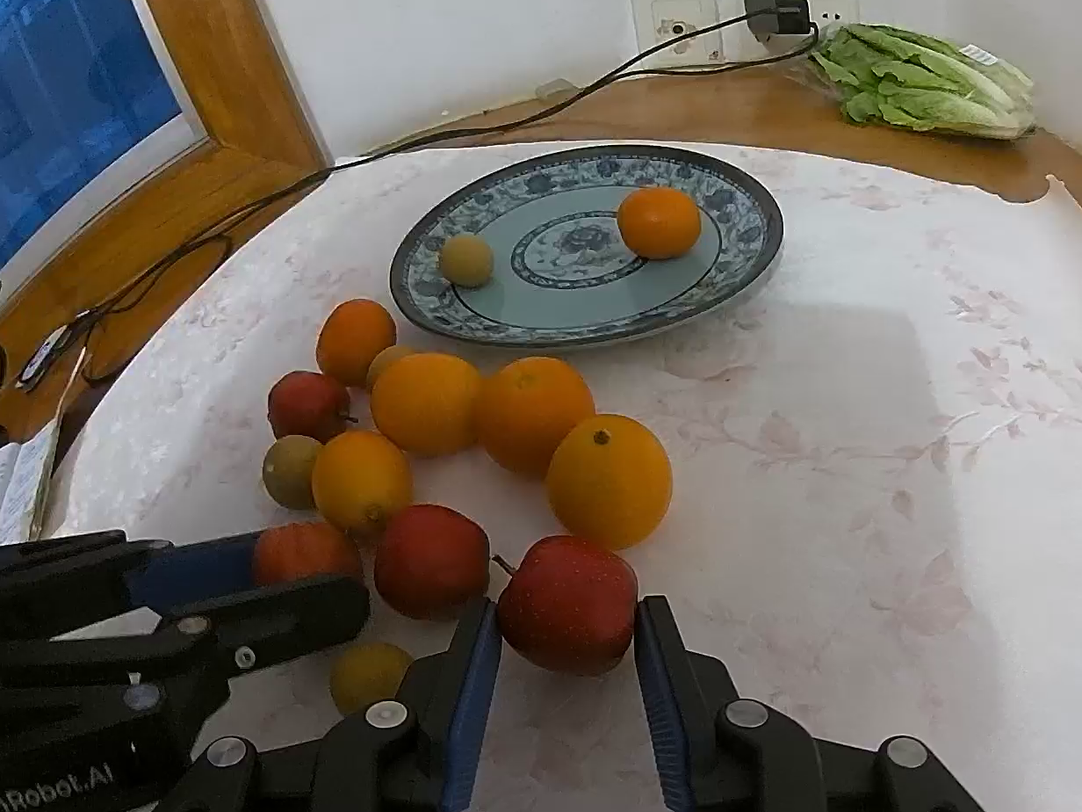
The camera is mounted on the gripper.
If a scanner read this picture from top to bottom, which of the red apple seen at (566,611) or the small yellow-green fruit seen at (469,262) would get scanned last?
The red apple

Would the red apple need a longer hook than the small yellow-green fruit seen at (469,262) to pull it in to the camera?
No

